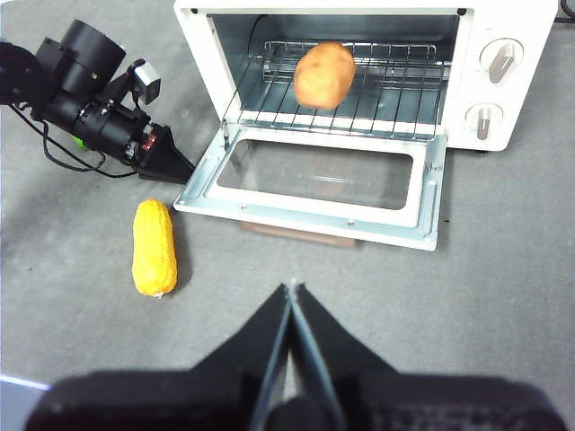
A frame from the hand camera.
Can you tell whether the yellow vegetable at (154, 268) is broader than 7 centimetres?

No.

